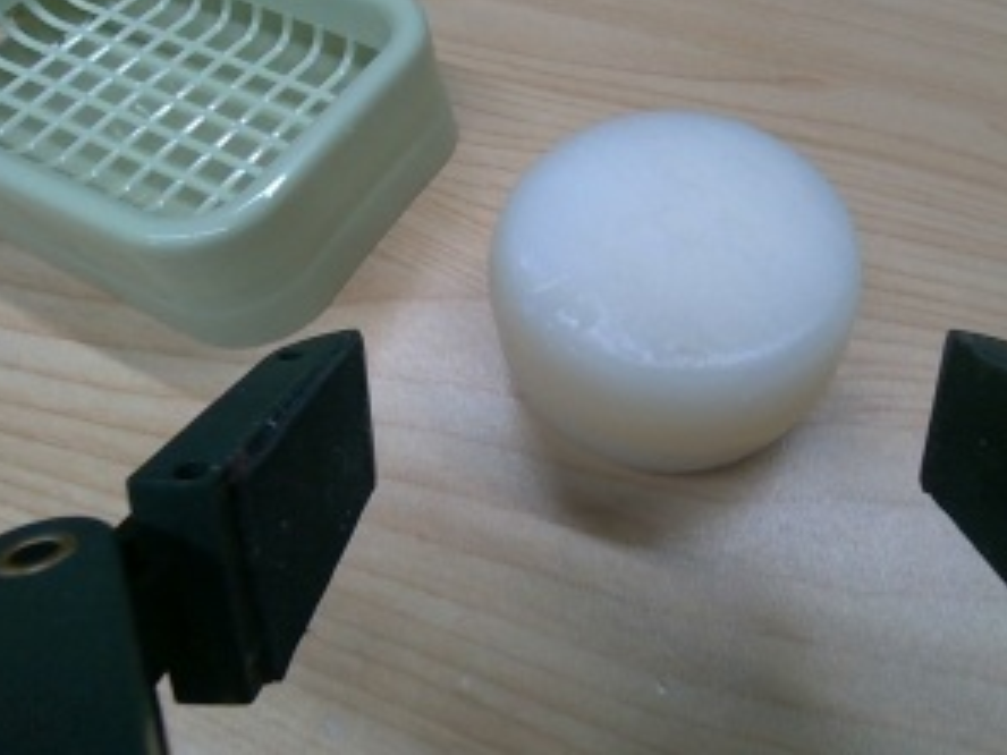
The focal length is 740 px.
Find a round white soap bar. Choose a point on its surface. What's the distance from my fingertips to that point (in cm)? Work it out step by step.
Where the fingertips would meet: at (645, 403), depth ≈ 11.2 cm
Round white soap bar: at (675, 280), depth ≈ 11.9 cm
Ahead = object depth − fingertip depth = 11.9 − 11.2 = 0.7 cm
Right of the fingertips ≈ 0.5 cm
Down from the fingertips ≈ -1.9 cm
Distance = √(ahead² + right² + down²) = √(0.7² + 0.5² + (-1.9)²) = 2.1 cm
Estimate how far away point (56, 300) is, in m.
0.16
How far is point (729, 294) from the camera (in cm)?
11.8
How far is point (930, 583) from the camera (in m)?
0.13
